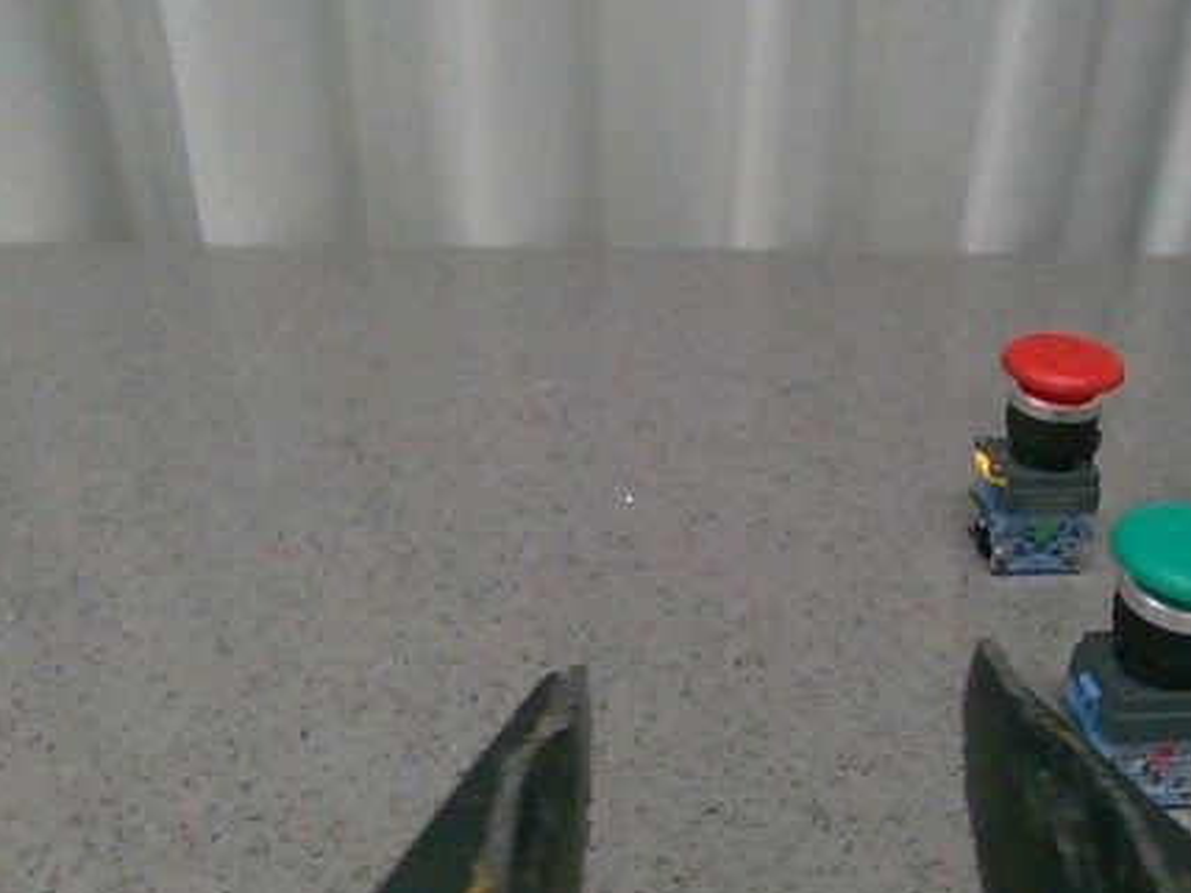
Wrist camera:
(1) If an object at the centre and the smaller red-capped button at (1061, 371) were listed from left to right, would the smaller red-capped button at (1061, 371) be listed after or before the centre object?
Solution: after
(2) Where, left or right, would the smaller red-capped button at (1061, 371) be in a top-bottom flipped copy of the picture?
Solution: right
